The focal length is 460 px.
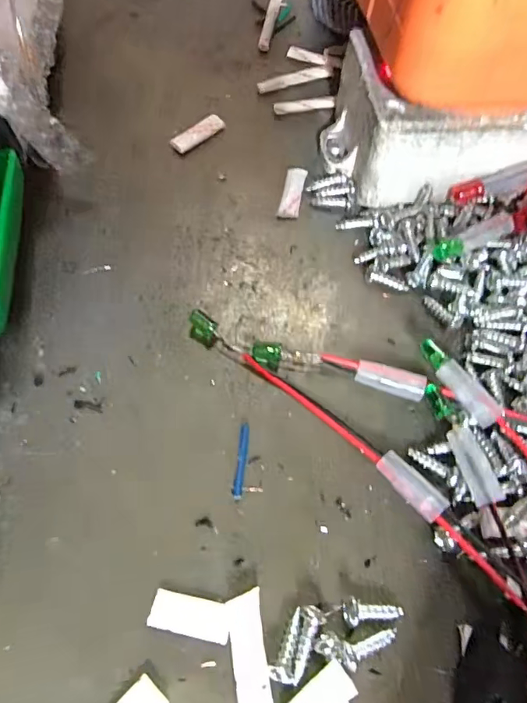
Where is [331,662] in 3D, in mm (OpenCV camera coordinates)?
(15, 67, 98)

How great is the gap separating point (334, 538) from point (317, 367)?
46mm

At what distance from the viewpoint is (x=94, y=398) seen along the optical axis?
0.413 ft

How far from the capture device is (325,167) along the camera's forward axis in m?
0.161

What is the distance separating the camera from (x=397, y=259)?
146 millimetres

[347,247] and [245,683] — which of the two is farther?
[347,247]

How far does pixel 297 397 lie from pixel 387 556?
45mm

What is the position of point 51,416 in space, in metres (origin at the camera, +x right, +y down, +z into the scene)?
(-0.057, 0.017, 0.123)

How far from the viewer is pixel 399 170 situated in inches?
5.57

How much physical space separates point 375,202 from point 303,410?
0.075 metres

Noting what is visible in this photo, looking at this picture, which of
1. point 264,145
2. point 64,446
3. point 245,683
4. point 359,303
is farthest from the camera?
point 264,145

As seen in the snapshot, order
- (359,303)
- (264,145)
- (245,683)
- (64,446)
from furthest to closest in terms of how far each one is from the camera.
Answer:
(264,145) → (359,303) → (64,446) → (245,683)

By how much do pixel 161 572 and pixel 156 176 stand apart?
127 mm

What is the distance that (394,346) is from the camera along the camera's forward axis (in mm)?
137

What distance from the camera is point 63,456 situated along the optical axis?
11.9 centimetres

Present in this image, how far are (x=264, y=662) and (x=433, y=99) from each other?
0.476 ft

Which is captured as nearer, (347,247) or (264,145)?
(347,247)

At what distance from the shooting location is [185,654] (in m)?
0.102

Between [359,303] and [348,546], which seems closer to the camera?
[348,546]

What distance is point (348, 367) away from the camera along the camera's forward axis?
13.0 centimetres

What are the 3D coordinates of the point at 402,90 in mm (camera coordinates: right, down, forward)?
(38, -71, 125)

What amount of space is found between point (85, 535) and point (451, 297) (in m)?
0.120

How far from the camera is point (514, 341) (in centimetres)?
13.5
